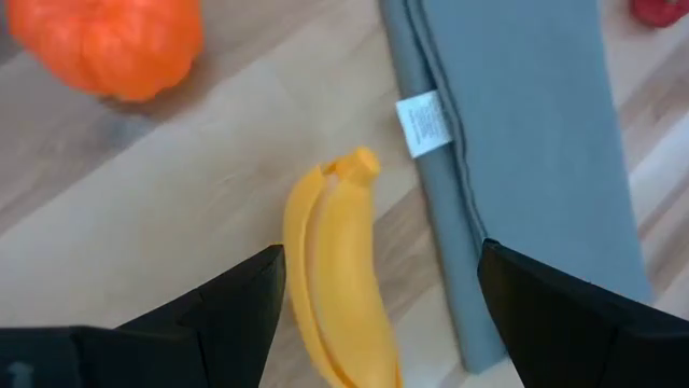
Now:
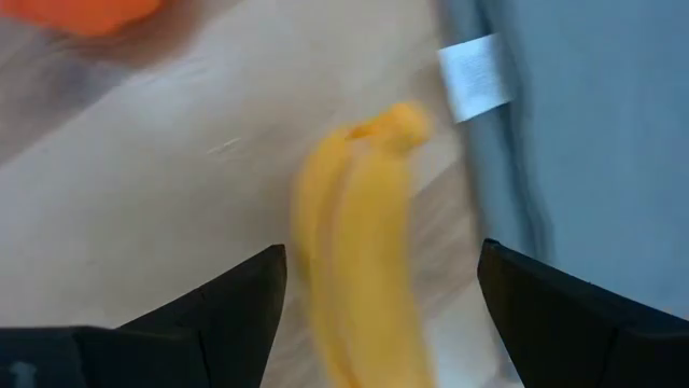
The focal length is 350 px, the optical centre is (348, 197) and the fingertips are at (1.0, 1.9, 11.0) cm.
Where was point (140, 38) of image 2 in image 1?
[165, 98]
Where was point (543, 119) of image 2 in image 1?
[480, 154]
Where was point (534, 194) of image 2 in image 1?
[478, 213]
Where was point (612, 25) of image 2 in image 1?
[528, 81]
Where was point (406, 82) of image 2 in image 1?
[370, 127]
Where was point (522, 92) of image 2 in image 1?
[462, 133]
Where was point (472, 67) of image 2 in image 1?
[421, 115]
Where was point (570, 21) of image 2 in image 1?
[495, 78]
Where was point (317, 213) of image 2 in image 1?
[303, 234]
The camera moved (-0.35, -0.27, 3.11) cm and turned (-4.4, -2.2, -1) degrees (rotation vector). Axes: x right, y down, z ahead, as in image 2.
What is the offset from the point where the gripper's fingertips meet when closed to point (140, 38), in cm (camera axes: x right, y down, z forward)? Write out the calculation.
In image 1: (165, 98)
Lens distortion: small
With the camera's turn undone = (165, 98) rotated by (4.4, 2.2, 1) degrees = (179, 67)
Shift in x = 179 - 140 = 39 px
Pixels from centre = 179 - 348 = -169 px
Depth = (focal length * move right - pixels from centre * move ahead) / shift = (350 * (-0.35) - (-169) * 3.11) / 39 = (-122.5 - (-525.59)) / 39 = 403.09 / 39 = 10.3 cm
Right of the camera = (x - centre x) * depth / focal length = (140 - 348) * 10.3 / 350 = -6.1 cm
Down from the camera = (y - centre y) * depth / focal length = (38 - 197) * 10.3 / 350 = -4.7 cm
Offset = (right, down, depth) - fingertips = (-6.1, -4.7, 10.3) - (1.0, 1.9, 11.0) = (-7.1, -6.6, -0.7) cm
Would closing now pinch that exact spot? no
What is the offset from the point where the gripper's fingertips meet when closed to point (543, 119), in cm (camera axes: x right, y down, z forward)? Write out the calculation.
In image 1: (480, 154)
Lens distortion: small
With the camera's turn undone = (480, 154) rotated by (4.4, 2.2, 1) degrees = (498, 128)
Shift in x = 498 - 543 = -45 px
Pixels from centre = 498 - 348 = 150 px
Depth = (focal length * move right - pixels from centre * move ahead) / shift = (350 * (-0.35) - 150 * 3.11) / (-45) = (-122.5 - 466.5) / (-45) = -589 / (-45) = 13.1 cm
Right of the camera = (x - centre x) * depth / focal length = (543 - 348) * 13.1 / 350 = 7.3 cm
Down from the camera = (y - centre y) * depth / focal length = (119 - 197) * 13.1 / 350 = -2.9 cm
Offset = (right, down, depth) - fingertips = (7.3, -2.9, 13.1) - (1.0, 1.9, 11.0) = (6.3, -4.8, 2.1) cm
Would closing now pinch that exact spot? no
